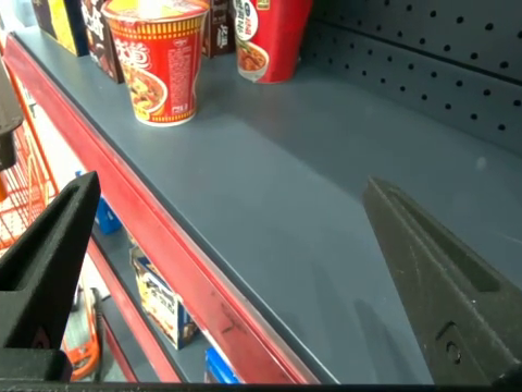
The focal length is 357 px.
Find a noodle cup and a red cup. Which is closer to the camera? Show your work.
Noodle cup: at (157, 60), depth ~ 32.7 cm
Red cup: at (270, 39), depth ~ 41.2 cm
Compare the depths: 32.7 < 41.2
Answer: noodle cup
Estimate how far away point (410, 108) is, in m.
0.404
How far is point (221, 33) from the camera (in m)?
0.496
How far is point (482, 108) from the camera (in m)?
0.356
